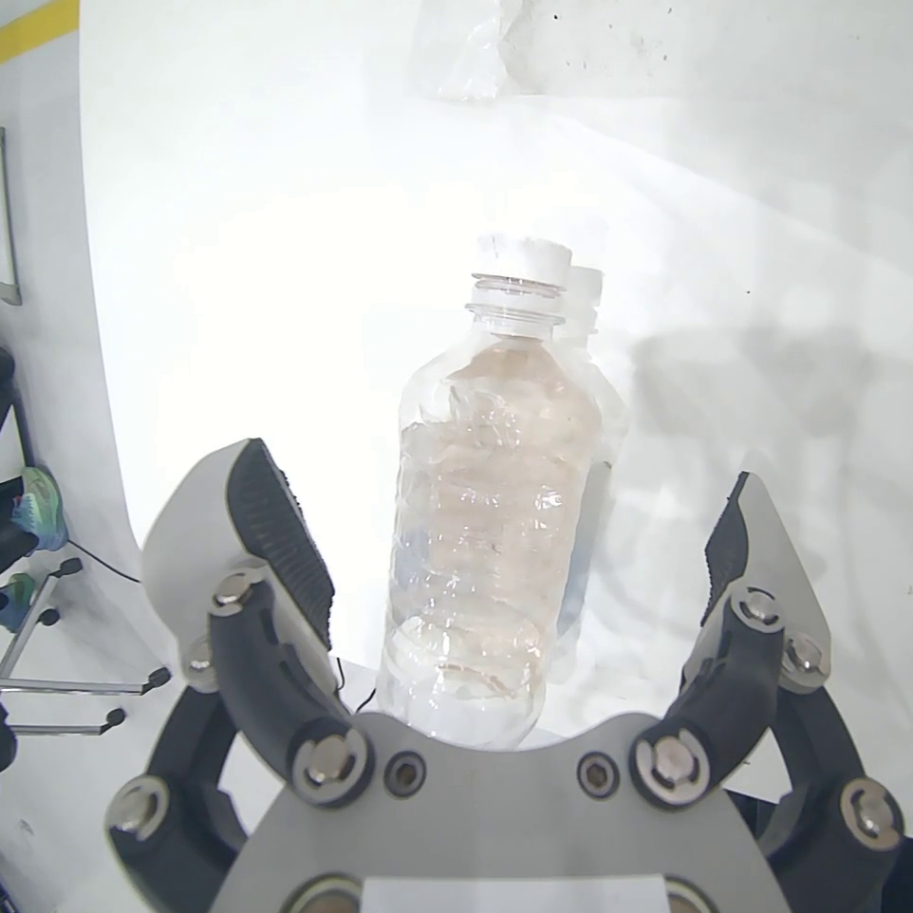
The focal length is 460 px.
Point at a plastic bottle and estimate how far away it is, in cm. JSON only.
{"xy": [499, 435], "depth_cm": 13.6}
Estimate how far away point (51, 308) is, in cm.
113.7
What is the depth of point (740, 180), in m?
0.141
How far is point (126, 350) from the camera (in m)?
0.251
